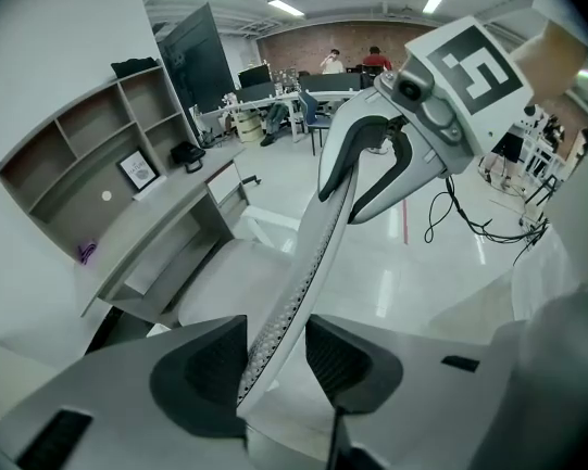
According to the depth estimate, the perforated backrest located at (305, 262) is 10.7 cm from the camera.
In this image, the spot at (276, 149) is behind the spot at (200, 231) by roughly 144.7 cm.
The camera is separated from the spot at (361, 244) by 113.2 cm.
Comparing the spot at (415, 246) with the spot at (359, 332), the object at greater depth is the spot at (415, 246).
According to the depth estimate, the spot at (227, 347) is 6.5 cm from the camera.
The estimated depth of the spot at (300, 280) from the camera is 9.8 cm.
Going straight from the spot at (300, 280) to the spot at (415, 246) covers 131.4 cm.
